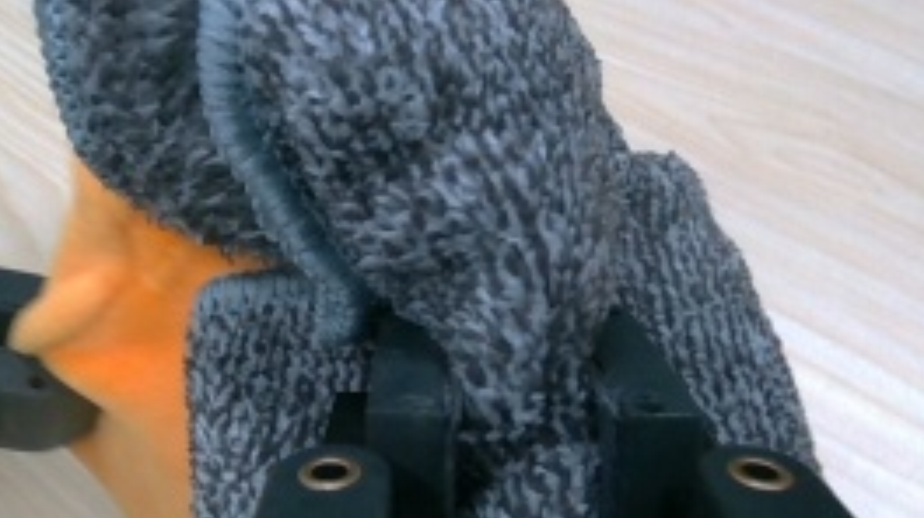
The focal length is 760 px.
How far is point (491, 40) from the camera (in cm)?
7.7
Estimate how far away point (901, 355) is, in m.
0.225
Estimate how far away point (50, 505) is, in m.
0.216
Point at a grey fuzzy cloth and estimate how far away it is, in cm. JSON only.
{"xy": [320, 64], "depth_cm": 7.3}
